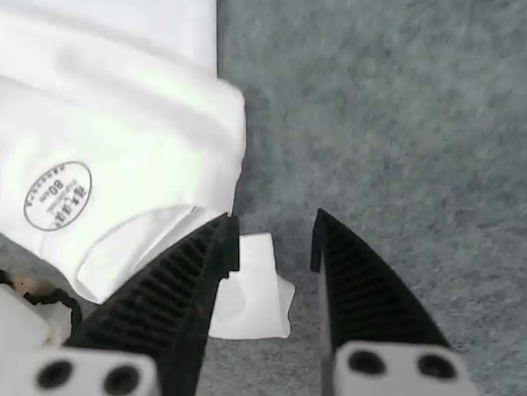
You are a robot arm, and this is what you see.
[request] Roughly how long would you say the round printed label is in centimetres?
[reply] ~4.0 cm
[request] How wide do my fingers need to spread to hold the round printed label in centimetres?
[reply] ~2.6 cm
